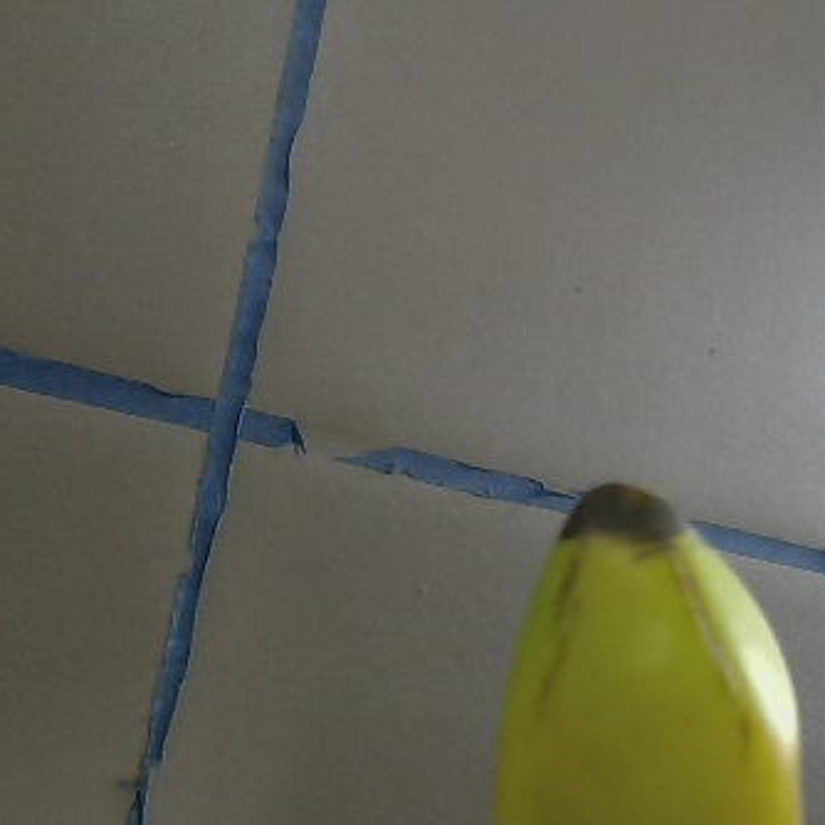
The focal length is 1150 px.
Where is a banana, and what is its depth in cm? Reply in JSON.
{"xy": [650, 759], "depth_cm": 13.6}
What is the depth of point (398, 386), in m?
0.388
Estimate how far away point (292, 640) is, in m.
0.362
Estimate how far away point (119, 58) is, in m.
0.337
